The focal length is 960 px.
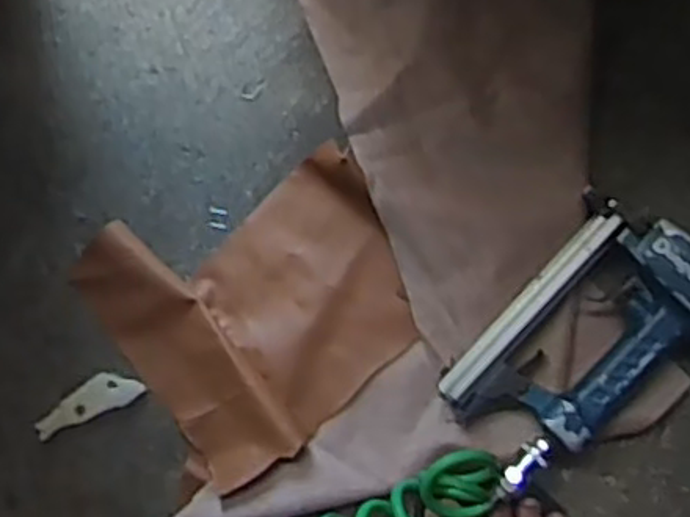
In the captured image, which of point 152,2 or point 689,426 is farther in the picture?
point 152,2

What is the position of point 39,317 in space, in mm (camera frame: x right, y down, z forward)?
(-235, 45, 737)

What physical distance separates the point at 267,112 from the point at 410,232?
144mm

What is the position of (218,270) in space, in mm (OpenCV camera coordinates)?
(-95, 9, 722)

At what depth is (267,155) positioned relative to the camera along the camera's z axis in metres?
0.72

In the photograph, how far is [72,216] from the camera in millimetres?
735

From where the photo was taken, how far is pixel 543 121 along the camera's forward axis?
681 millimetres

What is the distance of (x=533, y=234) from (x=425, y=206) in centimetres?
8.0

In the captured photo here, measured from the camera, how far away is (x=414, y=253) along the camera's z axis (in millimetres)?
695

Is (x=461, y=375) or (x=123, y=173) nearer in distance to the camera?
(x=461, y=375)

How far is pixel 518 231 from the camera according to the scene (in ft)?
2.25

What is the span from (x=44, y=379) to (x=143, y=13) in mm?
292

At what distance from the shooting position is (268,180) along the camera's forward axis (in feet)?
2.37

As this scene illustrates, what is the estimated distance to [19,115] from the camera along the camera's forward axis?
0.74m

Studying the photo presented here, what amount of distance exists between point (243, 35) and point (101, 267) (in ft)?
0.68

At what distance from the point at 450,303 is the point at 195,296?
19.1cm

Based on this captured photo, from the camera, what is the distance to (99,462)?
0.73m

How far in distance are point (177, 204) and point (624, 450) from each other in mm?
375

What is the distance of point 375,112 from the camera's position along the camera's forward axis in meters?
0.70

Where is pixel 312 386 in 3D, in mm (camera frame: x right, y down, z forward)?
(-24, 95, 710)
